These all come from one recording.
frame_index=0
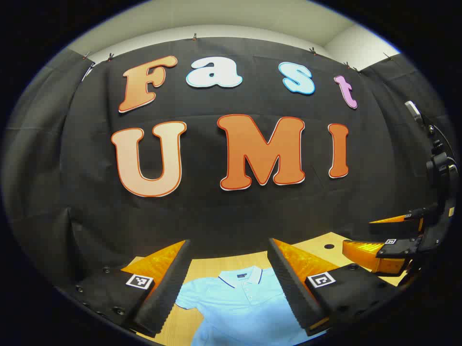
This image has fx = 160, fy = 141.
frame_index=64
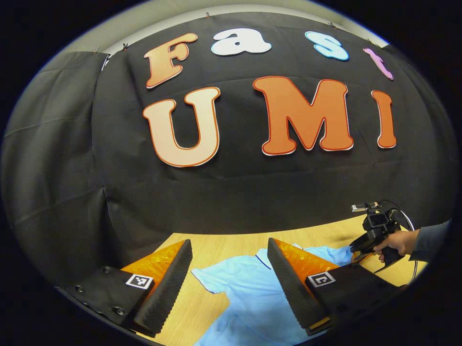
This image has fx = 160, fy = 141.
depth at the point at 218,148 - 544 mm
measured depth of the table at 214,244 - 599 mm
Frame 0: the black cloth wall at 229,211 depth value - 599 mm
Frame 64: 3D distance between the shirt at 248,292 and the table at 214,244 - 328 mm
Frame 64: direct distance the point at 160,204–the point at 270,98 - 688 mm
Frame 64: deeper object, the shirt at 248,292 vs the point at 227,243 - the point at 227,243
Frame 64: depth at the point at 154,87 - 523 mm
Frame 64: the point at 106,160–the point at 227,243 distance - 701 mm
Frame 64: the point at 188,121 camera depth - 537 mm
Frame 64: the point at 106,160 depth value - 540 mm
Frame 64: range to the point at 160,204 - 665 mm
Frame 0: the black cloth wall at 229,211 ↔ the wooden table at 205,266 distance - 324 mm
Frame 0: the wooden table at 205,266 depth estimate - 566 mm
